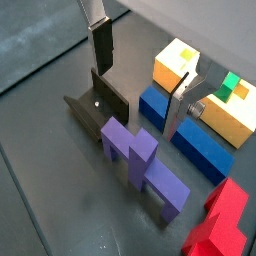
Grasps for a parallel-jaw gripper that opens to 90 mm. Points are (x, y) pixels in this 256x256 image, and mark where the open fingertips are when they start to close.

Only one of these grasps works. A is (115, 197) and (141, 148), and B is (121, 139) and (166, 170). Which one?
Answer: B

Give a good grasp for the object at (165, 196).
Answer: [[124, 177], [153, 136]]

